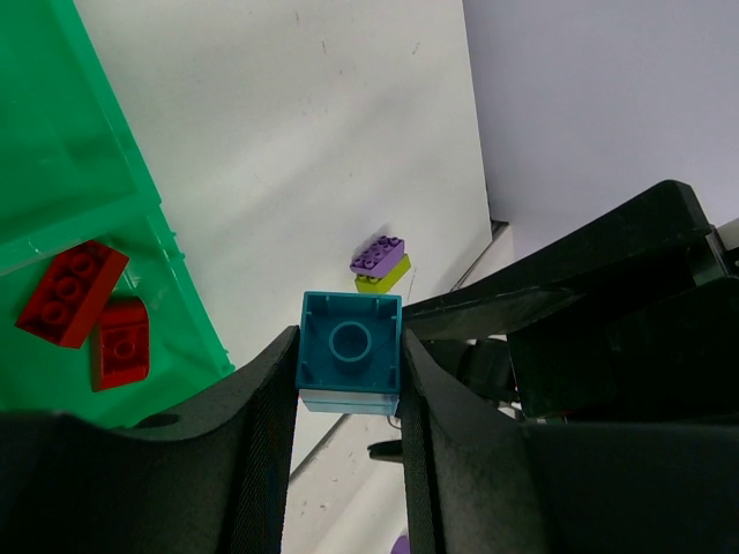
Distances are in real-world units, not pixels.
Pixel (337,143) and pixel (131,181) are 252 mm apart.
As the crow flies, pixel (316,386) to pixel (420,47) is 501 mm.
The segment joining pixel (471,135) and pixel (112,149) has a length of 527 mm.
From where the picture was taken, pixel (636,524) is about 30 mm away.
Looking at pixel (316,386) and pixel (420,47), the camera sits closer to pixel (316,386).
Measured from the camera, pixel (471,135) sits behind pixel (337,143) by 200 mm.
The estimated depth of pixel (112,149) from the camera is 227 mm.
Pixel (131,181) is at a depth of 232 mm.
